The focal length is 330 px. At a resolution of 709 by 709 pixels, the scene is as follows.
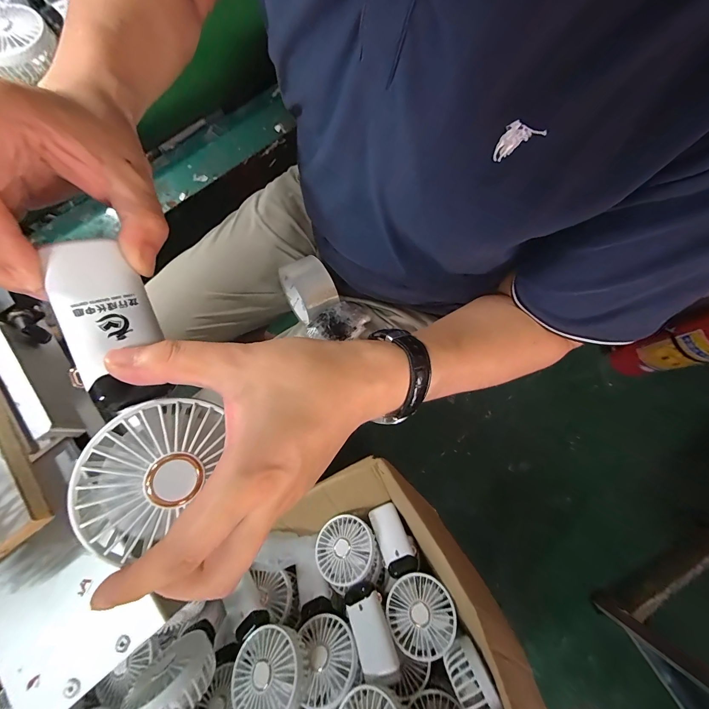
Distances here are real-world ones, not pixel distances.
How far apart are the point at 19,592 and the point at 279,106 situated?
0.714 m

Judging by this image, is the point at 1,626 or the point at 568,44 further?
the point at 1,626

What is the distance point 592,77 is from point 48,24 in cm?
63.8

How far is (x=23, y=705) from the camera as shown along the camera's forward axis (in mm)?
210

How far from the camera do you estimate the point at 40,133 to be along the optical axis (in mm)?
161

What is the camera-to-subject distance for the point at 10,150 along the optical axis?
0.153 metres

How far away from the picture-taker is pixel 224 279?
1.462ft

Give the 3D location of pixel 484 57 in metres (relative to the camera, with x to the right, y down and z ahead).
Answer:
(0.059, -0.136, 0.150)

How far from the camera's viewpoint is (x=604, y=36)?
12.3cm

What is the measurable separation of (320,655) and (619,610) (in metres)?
0.860

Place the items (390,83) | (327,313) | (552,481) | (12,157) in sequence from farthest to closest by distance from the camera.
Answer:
(552,481)
(327,313)
(390,83)
(12,157)

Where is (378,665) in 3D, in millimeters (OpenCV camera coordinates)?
(29, 369, 389)

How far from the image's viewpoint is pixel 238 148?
1.908 feet

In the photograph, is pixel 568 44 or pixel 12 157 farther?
pixel 12 157

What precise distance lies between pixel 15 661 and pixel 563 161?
44.2cm

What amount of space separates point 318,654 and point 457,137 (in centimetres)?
55.6

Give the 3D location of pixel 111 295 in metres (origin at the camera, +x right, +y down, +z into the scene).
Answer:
(-0.135, -0.033, 0.182)

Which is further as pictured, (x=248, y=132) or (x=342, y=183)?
(x=248, y=132)

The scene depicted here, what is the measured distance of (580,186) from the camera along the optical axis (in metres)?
0.161

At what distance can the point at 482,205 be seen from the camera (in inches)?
8.23

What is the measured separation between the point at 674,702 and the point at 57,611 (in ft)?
4.148

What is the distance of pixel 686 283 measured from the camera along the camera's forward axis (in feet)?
0.660

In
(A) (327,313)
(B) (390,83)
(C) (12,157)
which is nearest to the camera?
(C) (12,157)
